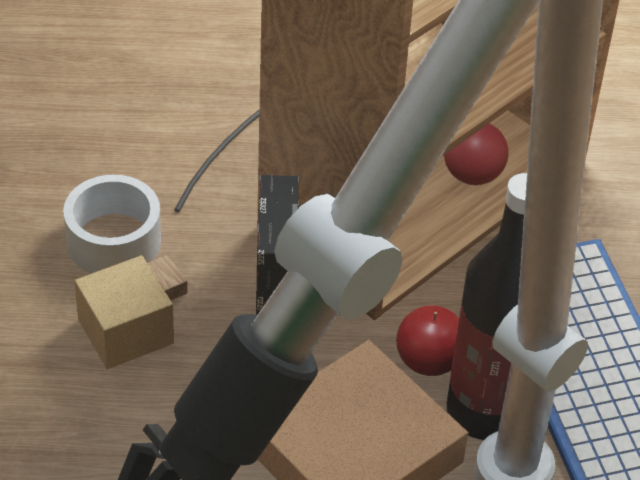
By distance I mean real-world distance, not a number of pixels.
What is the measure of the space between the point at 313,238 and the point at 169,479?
202mm

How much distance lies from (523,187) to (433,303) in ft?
1.08

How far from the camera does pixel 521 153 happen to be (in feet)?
6.24

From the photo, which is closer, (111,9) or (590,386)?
(590,386)

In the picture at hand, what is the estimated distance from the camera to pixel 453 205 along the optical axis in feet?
6.06

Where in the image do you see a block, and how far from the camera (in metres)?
[169,277], 1.755 metres

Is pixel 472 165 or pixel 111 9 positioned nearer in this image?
pixel 472 165

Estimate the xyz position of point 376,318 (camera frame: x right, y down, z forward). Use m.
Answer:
(0.055, 0.077, 1.755)

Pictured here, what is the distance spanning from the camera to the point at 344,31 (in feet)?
5.04

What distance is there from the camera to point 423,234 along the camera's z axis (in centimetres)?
182.0

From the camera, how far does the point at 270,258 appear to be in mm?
1569

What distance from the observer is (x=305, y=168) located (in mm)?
1702

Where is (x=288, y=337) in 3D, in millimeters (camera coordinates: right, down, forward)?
(-19, 60, 1104)

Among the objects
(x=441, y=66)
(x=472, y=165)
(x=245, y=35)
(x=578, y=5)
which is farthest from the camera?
(x=245, y=35)

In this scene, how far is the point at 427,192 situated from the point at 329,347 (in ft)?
0.73

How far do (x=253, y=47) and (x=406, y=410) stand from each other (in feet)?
1.83

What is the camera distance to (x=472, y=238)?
181.9cm

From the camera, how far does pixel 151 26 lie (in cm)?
202.8
